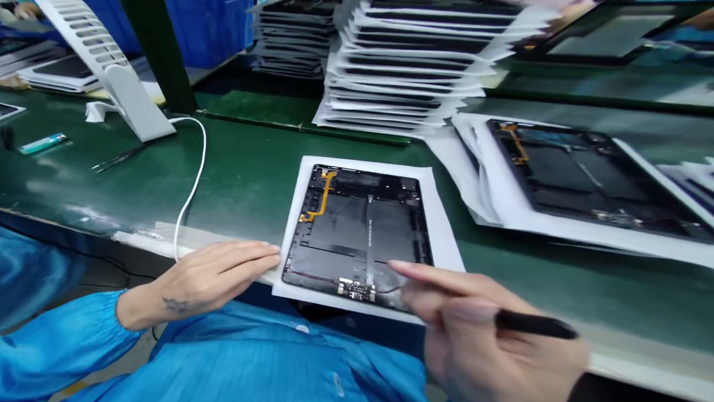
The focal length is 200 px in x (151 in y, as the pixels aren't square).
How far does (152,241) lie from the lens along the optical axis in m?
0.16

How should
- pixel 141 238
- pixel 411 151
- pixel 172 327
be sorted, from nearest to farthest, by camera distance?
pixel 141 238
pixel 172 327
pixel 411 151

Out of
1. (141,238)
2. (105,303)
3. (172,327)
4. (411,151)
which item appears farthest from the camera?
(411,151)

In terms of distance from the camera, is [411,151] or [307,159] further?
[411,151]

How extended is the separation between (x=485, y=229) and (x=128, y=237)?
45.4 centimetres

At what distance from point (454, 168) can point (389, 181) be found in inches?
3.84

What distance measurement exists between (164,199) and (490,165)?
452 millimetres

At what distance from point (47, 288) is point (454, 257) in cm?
88.9

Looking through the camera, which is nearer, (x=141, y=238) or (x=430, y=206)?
(x=141, y=238)

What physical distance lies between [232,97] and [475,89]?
16.54 inches

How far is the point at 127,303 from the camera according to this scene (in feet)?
0.39

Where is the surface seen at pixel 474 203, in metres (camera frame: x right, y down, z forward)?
(0.132, 0.004, 0.356)

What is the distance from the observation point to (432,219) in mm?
333

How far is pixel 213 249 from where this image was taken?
0.537 feet

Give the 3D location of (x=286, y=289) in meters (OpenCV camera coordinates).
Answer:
(-0.067, 0.123, 0.202)

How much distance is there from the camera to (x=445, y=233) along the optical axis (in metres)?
0.33

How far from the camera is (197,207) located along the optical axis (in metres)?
0.22

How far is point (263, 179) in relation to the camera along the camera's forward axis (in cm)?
28.8

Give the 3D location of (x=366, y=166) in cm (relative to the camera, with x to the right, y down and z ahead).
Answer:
(1.0, -7.3, 36.9)

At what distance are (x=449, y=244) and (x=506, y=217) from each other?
6.3 centimetres

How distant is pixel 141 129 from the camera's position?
220 mm

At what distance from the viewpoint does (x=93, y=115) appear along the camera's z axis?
0.741 feet
